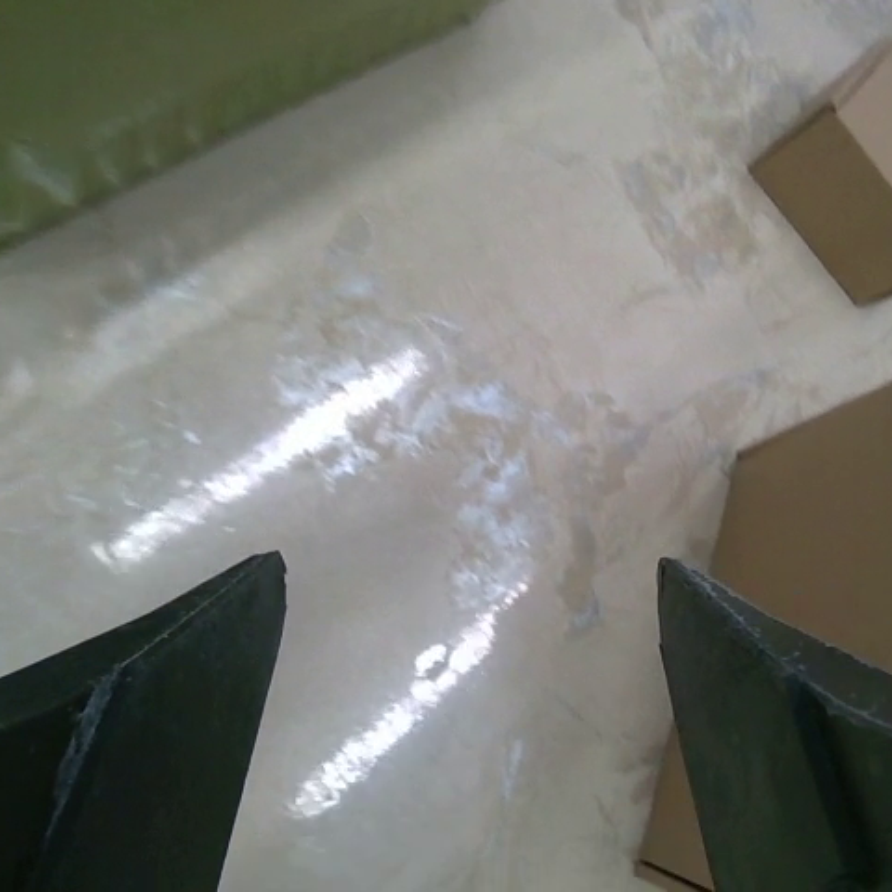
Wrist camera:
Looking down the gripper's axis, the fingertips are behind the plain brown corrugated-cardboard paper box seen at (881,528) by 2.7 in.
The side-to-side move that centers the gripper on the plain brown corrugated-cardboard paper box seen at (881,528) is 5.6 in right.
